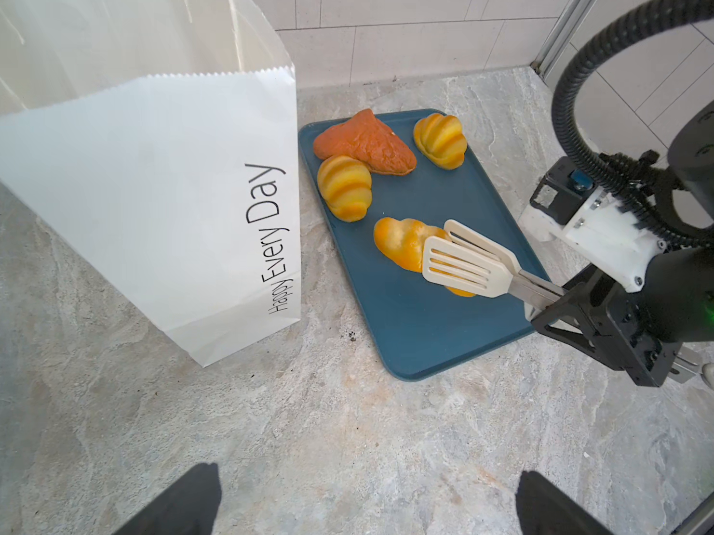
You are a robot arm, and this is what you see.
Is distance camera to the surface at x=410, y=484 smaller than 70 cm? Write 1 for yes and 0 for no. 1
The surface at x=628, y=176 or the surface at x=415, y=94: which one is farther away from the camera? the surface at x=415, y=94
In terms of depth, which comes first from the camera: the surface at x=382, y=156 or the surface at x=135, y=259? the surface at x=135, y=259
What's nearer the camera in this picture, the surface at x=439, y=401 or the surface at x=326, y=211? the surface at x=439, y=401
What's the length of the vector from the surface at x=410, y=484 to the surface at x=439, y=401 in centimetres? 8.5 cm
If you stretched a string from the surface at x=415, y=94 straight to the surface at x=628, y=176, how long would it be in centimetres? 48.4 cm
For the log: distance between the surface at x=382, y=156 and the surface at x=135, y=259 in centimetres? 35.4 cm
